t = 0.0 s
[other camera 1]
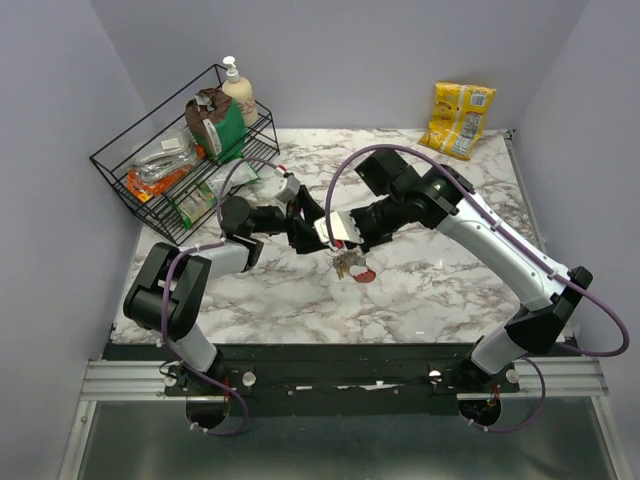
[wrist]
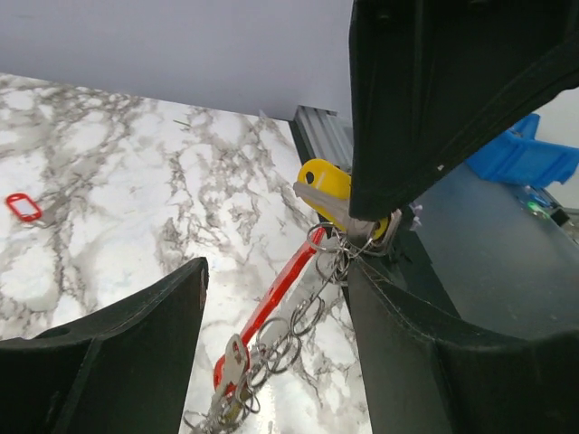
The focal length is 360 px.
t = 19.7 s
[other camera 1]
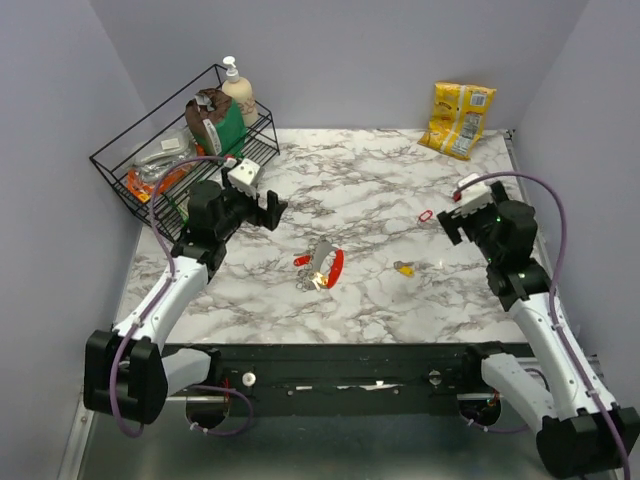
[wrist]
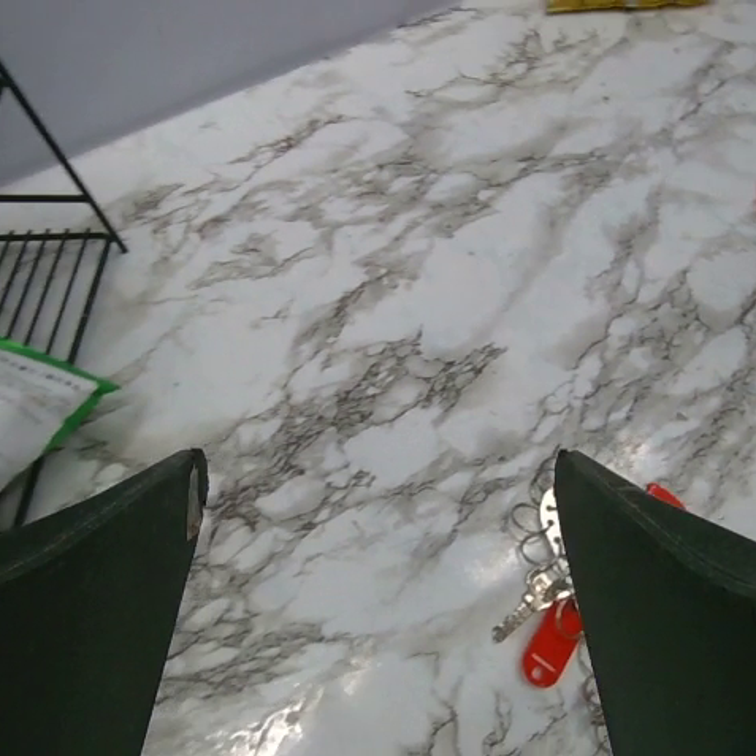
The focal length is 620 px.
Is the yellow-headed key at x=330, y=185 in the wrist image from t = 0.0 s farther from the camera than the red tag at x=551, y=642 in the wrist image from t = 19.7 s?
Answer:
No.
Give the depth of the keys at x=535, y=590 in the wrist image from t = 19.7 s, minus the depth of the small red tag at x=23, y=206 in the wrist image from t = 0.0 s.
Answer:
-5.2 centimeters.
